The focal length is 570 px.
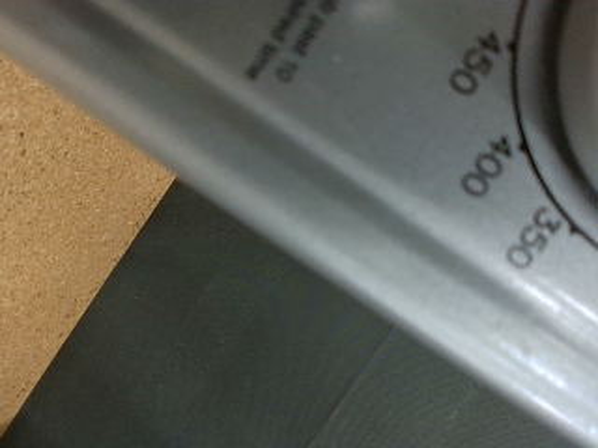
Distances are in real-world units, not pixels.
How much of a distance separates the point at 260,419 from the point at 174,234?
0.482 feet

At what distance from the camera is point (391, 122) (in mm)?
55

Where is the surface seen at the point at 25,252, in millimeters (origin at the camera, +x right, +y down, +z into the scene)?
(-154, 17, 314)

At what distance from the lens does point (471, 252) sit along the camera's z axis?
0.183ft

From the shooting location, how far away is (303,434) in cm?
40.4

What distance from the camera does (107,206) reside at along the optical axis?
360 millimetres

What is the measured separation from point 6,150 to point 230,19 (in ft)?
0.76

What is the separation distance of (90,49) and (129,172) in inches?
12.41

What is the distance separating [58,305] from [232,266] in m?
0.12

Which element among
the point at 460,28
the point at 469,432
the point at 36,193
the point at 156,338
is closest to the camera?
the point at 460,28

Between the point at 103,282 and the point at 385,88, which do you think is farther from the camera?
the point at 103,282

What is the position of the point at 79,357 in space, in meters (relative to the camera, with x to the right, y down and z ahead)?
(-0.173, 0.103, 0.435)

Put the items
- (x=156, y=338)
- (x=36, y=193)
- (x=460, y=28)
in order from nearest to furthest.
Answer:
(x=460, y=28) < (x=36, y=193) < (x=156, y=338)

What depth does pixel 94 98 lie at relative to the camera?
57 millimetres

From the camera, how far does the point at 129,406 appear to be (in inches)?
16.89

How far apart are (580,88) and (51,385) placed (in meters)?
0.47

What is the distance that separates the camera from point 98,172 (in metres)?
0.33

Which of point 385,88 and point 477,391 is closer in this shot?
point 385,88

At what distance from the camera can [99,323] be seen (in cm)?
43.2

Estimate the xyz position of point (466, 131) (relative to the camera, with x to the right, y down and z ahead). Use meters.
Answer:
(0.015, -0.009, 0.054)

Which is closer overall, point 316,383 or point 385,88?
point 385,88

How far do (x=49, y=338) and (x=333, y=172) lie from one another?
16.23 inches

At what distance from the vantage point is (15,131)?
24.8 centimetres
